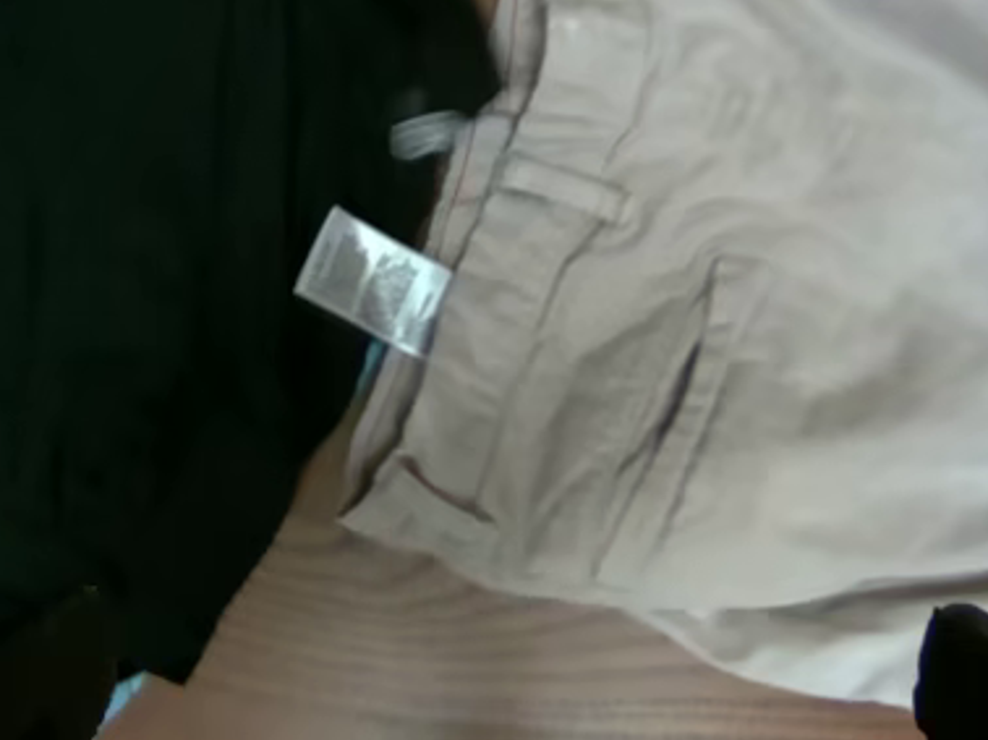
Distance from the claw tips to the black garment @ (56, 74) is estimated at 0.315 m.
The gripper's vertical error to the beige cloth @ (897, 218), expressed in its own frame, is 0.037 m down.
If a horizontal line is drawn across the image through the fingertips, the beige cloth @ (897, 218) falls above it.
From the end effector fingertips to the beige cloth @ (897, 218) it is 0.303 m.
